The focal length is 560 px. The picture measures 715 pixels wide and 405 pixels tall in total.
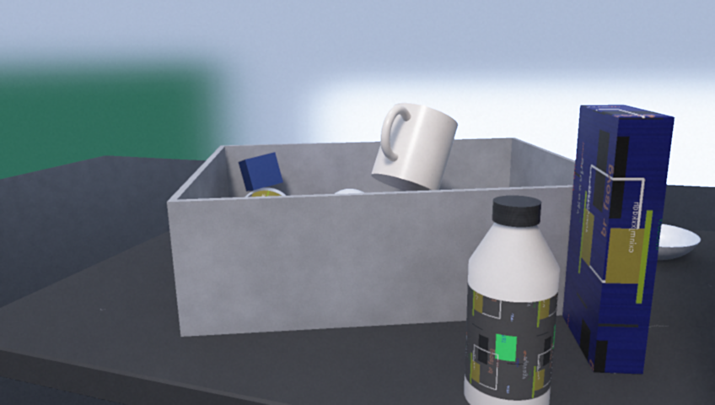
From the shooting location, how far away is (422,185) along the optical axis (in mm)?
587

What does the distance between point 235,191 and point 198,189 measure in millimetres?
201

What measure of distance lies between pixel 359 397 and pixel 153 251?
409mm

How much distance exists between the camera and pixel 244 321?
488mm

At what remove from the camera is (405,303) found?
497 mm

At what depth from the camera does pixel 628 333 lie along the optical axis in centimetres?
41.0

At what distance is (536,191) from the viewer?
1.581 feet

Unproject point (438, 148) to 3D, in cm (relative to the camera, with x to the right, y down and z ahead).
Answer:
(8.5, -5.6, 59.4)

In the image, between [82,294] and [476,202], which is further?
[82,294]

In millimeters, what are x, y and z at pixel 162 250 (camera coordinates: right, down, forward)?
(-245, 60, 707)

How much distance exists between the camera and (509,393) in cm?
36.3

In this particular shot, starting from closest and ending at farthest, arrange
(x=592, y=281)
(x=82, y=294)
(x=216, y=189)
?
(x=592, y=281)
(x=82, y=294)
(x=216, y=189)

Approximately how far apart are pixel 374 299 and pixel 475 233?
10.5 cm

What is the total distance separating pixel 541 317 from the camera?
13.84 inches

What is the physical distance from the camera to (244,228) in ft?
1.532

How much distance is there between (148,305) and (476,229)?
0.322 m

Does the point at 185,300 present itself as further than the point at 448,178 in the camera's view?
No
